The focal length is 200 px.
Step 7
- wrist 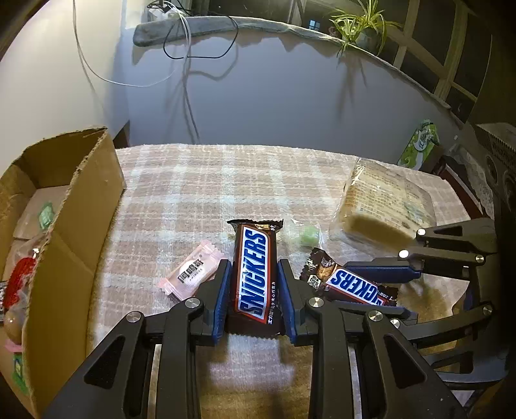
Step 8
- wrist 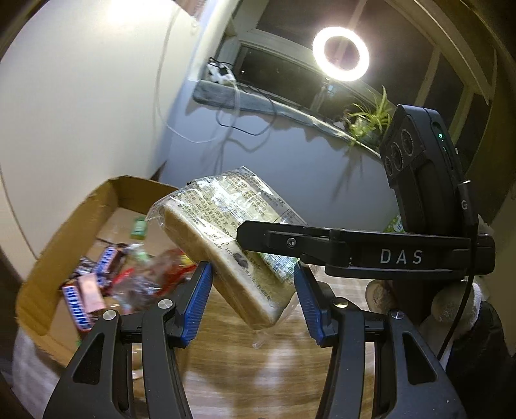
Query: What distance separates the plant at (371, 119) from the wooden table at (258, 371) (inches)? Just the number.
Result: 33.8
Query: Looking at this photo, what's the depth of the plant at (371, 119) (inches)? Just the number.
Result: 24.9
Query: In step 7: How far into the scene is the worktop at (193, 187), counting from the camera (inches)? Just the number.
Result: 6.8
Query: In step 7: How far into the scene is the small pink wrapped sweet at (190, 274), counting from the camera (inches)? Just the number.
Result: 4.7
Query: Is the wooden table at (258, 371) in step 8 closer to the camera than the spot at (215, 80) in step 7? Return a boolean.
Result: true
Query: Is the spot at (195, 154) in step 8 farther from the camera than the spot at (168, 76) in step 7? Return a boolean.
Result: true
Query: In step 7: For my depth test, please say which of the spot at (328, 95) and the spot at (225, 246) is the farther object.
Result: spot at (328, 95)
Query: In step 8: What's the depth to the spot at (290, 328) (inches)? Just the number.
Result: 8.7
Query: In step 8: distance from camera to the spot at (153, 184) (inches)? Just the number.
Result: 10.3
